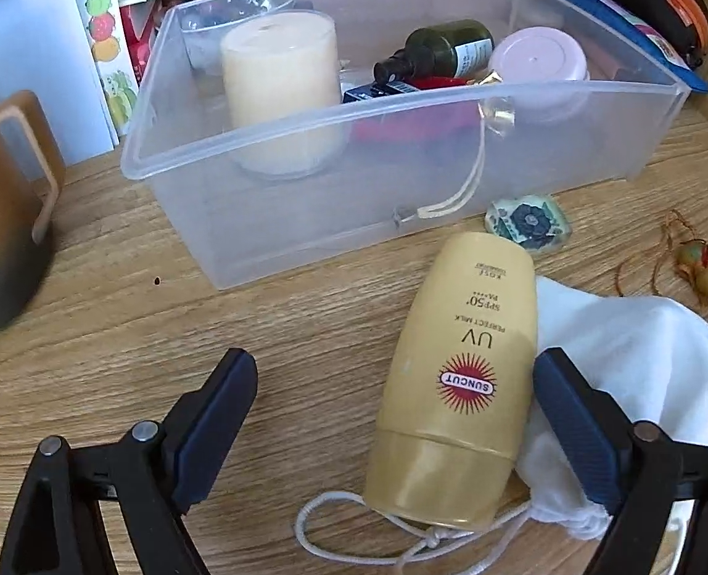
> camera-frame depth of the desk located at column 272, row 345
Roughly 14.0 centimeters from the viewpoint.
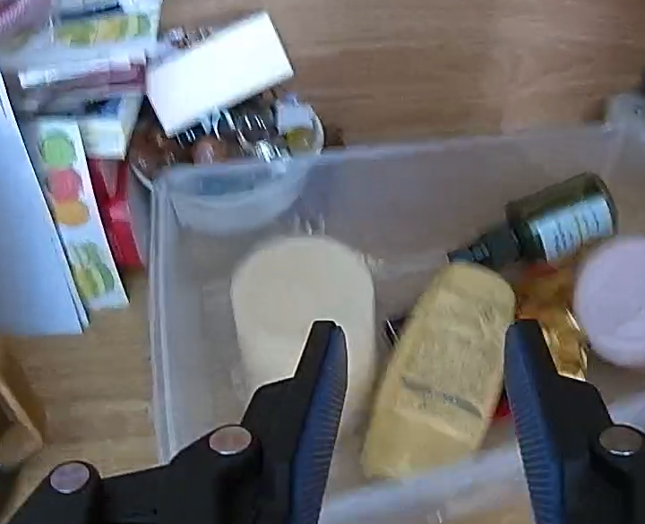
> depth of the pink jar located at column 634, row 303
Roughly 22.1 centimeters from the viewpoint.
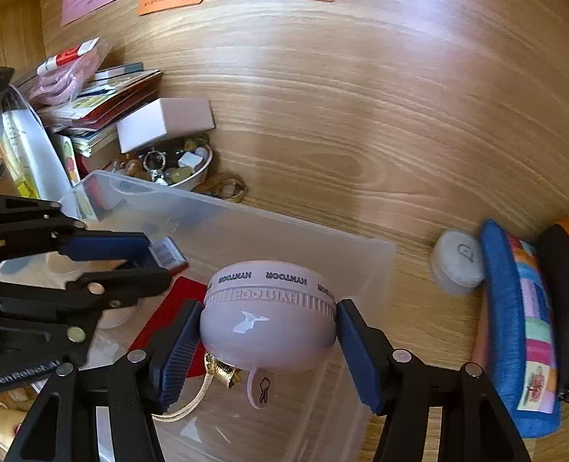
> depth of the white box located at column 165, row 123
Roughly 18.7 centimeters from the viewpoint.
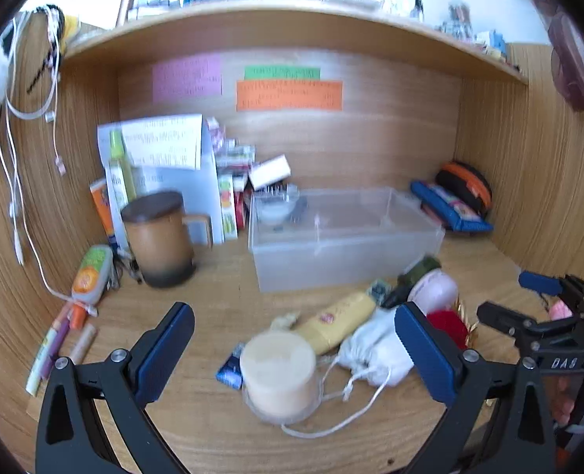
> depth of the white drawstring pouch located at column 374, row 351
Roughly 18.1 centimeters from the viewpoint.
